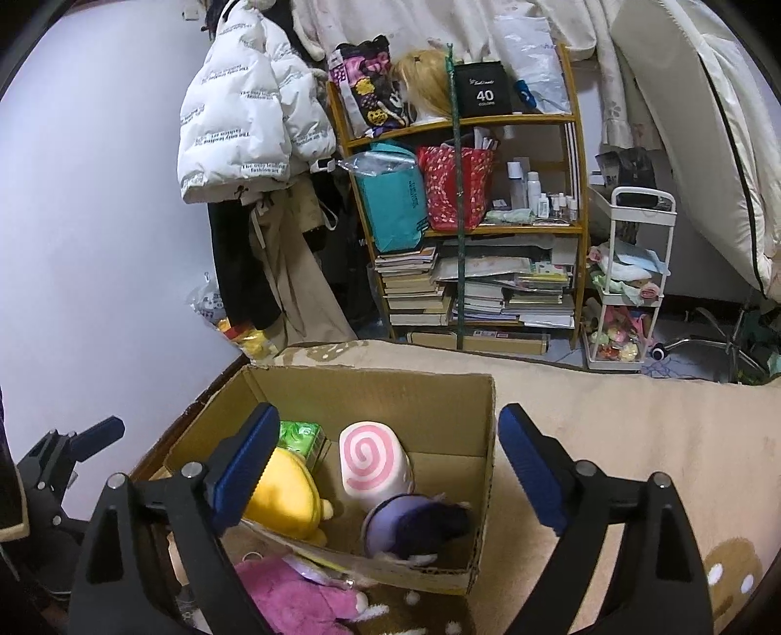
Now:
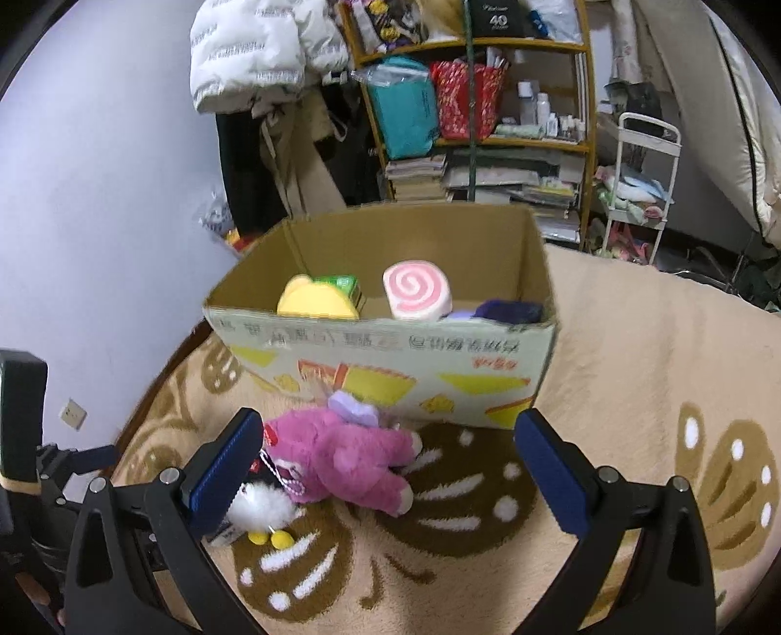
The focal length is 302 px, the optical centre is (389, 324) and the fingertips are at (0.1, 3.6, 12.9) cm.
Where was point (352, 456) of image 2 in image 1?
[298, 615]
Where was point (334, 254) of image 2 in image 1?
[296, 403]
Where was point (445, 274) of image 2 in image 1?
[401, 443]
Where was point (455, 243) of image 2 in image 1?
[415, 407]
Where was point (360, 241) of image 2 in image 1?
[320, 395]
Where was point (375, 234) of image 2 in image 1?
[335, 391]
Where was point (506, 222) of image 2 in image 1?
[467, 392]
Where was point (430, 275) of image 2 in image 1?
[384, 445]
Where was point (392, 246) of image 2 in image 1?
[352, 404]
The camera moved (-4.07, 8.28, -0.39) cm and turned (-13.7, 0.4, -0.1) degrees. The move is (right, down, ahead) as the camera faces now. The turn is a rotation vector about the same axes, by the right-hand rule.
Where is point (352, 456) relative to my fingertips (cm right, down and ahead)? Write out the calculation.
In image 1: (298, 615)
Lens distortion: too large to triangulate
Depth ~ 17.4 cm
Right of the camera ~ -2.3 cm
Down from the camera ~ 8.2 cm
Offset = (right, down, depth) - fingertips = (-2.3, 8.2, 17.4) - (0.1, 3.6, 12.9) = (-2.4, 4.6, 4.5) cm
Between the fingers? no
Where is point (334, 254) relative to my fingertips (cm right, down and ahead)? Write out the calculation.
In image 1: (296, 403)
Lens distortion: too large to triangulate
Depth ~ 30.8 cm
Right of the camera ~ -5.8 cm
Down from the camera ~ -7.3 cm
Offset = (right, down, depth) - fingertips = (-5.8, -7.3, 30.8) - (0.1, 3.6, 12.9) = (-5.9, -10.9, 17.9) cm
Between the fingers? no
